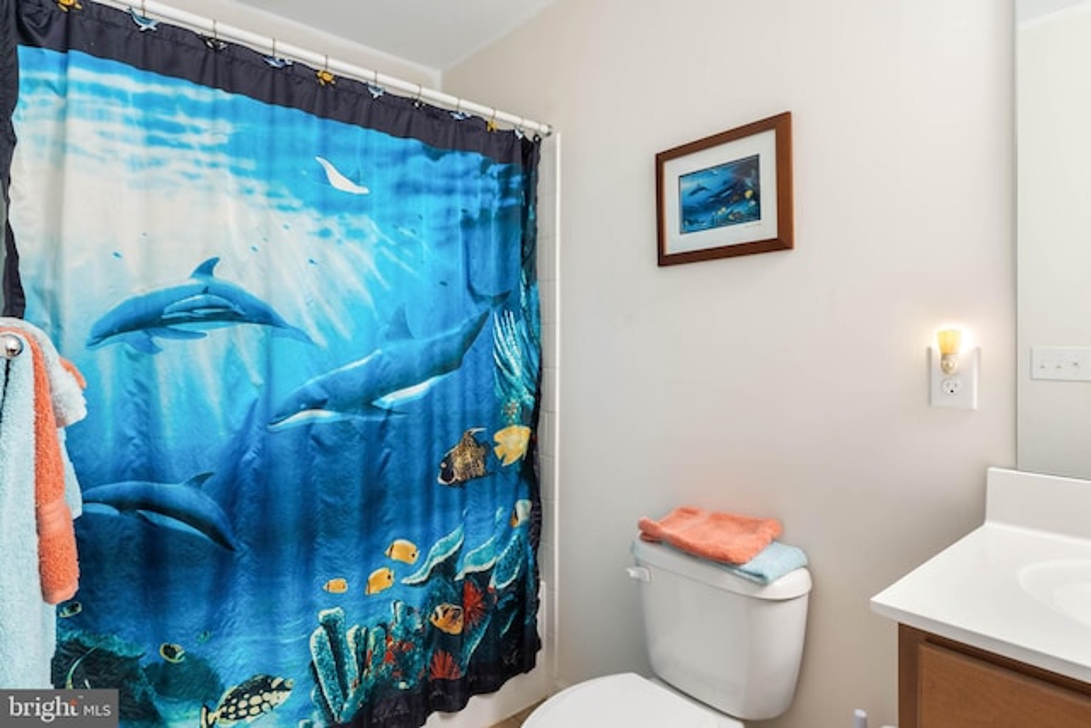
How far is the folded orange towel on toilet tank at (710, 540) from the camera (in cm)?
143.4
